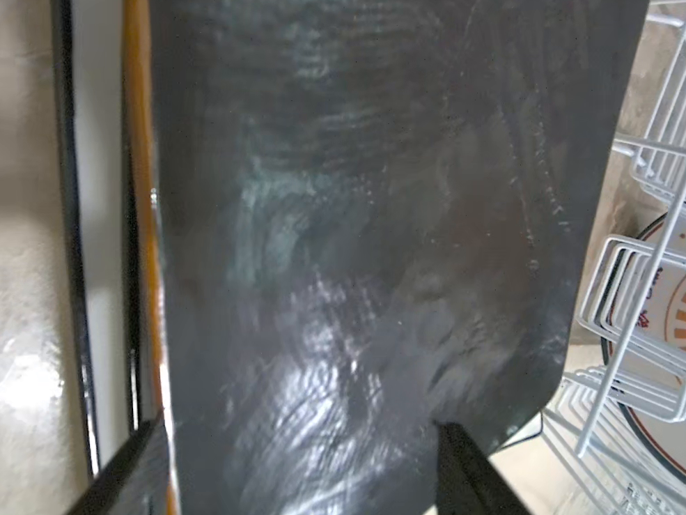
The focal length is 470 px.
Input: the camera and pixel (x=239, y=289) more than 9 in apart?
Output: nope
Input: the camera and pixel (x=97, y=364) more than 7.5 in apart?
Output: nope
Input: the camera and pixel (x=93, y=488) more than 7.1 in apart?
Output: nope
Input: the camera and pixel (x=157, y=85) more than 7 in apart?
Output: nope
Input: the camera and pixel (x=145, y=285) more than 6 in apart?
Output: nope
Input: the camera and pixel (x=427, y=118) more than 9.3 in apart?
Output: nope
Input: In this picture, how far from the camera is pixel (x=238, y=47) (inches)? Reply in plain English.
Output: Roughly 3.2 in.
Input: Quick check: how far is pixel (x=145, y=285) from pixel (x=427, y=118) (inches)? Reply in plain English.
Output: Close to 3.1 in.
